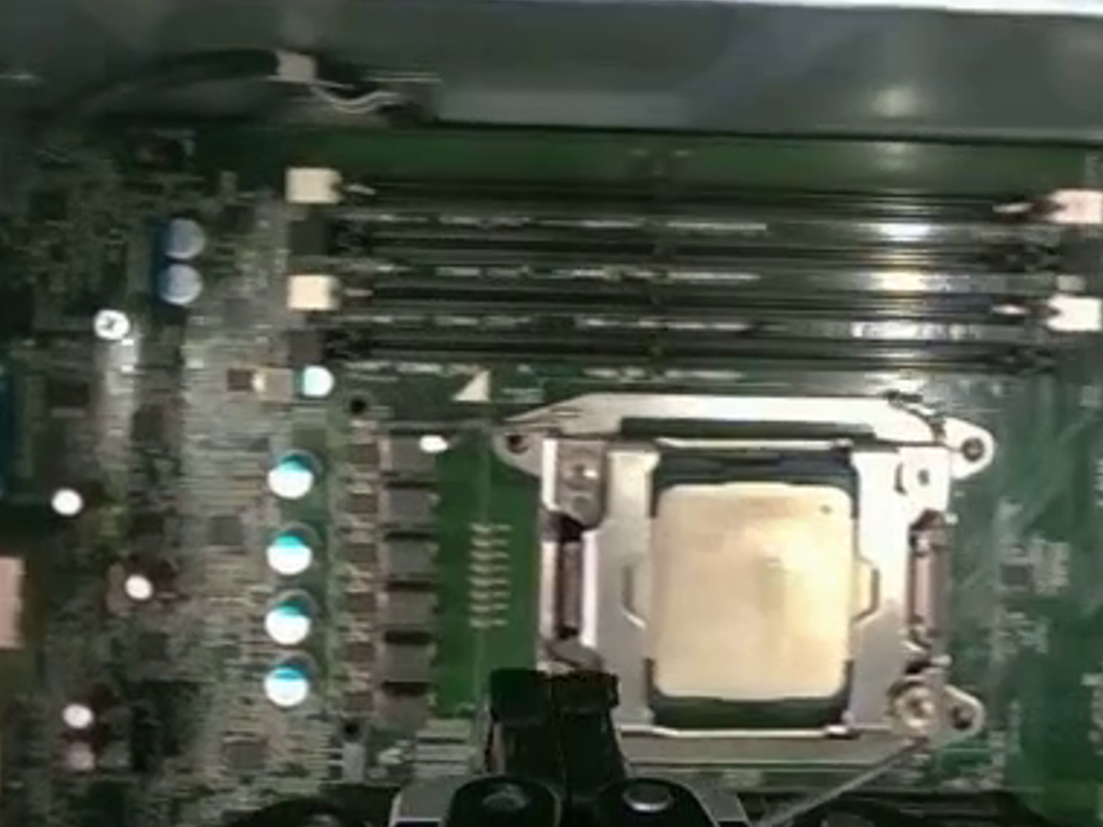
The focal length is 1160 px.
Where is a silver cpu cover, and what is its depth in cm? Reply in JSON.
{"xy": [744, 567], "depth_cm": 22.7}
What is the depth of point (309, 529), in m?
0.23
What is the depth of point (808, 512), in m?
0.23
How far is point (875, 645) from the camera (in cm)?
22.9
